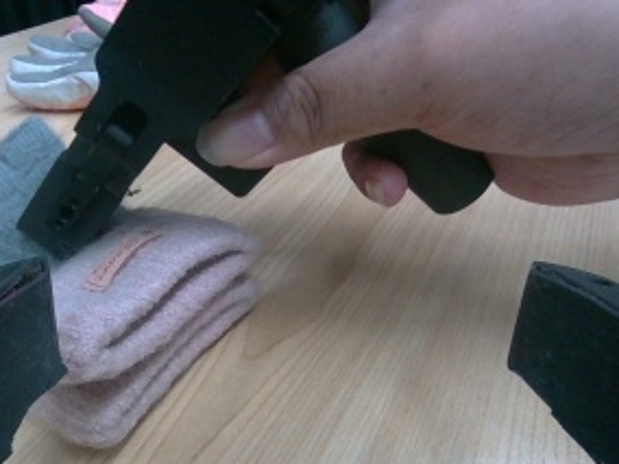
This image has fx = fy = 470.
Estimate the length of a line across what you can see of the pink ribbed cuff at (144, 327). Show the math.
Real span ≈ 5.1 cm
Endpoints: (73, 259), (186, 368)
Span in the image = √((186 − 73)² + (368 − 259)²) = 157 px
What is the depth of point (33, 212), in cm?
15.7
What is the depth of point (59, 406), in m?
0.133
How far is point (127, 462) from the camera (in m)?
0.135
